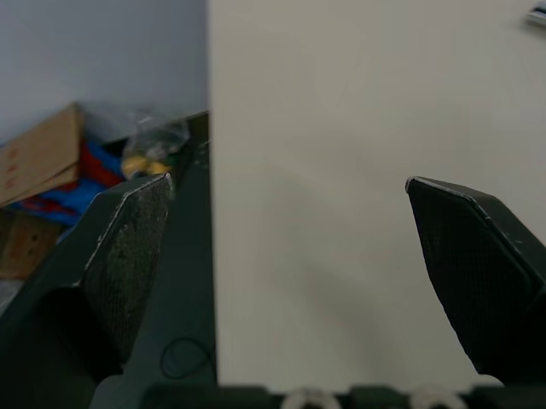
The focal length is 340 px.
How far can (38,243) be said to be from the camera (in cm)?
94.1

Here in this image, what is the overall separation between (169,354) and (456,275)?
2.870ft

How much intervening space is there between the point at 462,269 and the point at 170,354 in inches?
34.48

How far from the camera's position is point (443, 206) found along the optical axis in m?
0.081

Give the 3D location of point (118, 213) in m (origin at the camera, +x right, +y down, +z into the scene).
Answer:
(-0.031, 0.002, 0.067)

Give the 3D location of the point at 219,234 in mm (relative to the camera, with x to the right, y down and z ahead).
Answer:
(-29, 17, 185)

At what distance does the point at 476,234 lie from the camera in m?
0.068

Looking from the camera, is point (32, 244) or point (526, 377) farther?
point (32, 244)

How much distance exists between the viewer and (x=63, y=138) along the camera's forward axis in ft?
2.848

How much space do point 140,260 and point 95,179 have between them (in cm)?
97.1

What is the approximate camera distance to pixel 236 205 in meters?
0.189

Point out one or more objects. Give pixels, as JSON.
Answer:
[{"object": "table", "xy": [341, 128]}]

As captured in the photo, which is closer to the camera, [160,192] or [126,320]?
[126,320]

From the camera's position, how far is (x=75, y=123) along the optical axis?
880mm

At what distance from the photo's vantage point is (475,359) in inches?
2.69

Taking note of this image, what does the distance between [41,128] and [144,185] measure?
104.4cm

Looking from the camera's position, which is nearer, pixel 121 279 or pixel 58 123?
pixel 121 279

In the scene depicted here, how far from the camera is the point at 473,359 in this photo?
0.069 metres
